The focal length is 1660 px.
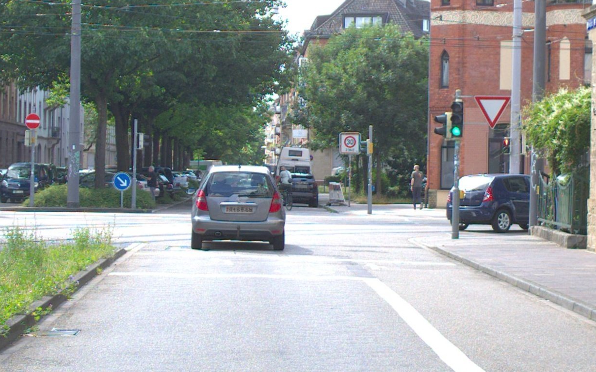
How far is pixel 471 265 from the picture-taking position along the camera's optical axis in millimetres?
27555

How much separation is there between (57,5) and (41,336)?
161 ft

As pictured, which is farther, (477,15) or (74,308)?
(477,15)

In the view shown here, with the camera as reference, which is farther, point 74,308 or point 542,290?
point 542,290

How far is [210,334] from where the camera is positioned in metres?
15.5

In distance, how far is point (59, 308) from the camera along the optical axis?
52.3ft

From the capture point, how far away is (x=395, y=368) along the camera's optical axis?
13126mm

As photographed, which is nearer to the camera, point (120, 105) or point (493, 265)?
point (493, 265)

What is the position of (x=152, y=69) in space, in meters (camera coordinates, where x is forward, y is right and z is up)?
(69.07, -6.05, 4.85)

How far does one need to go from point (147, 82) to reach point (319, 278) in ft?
171

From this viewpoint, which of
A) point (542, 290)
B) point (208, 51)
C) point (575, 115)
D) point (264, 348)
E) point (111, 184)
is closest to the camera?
point (264, 348)

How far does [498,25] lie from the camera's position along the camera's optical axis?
69405mm

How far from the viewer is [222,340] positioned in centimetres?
1492

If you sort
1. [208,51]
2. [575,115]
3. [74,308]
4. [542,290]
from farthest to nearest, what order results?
[208,51]
[575,115]
[542,290]
[74,308]

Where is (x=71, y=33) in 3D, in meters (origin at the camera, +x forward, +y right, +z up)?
(65.51, -8.95, 6.00)

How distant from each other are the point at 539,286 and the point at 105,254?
6309 millimetres

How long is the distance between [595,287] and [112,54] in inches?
1647

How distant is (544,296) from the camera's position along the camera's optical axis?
69.6 feet

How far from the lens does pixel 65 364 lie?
13.0m

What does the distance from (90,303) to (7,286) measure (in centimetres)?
94

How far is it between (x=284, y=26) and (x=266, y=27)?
3113mm

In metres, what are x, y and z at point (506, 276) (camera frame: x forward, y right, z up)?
(25.26, 3.15, -1.36)

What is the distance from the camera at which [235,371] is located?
12.8 meters
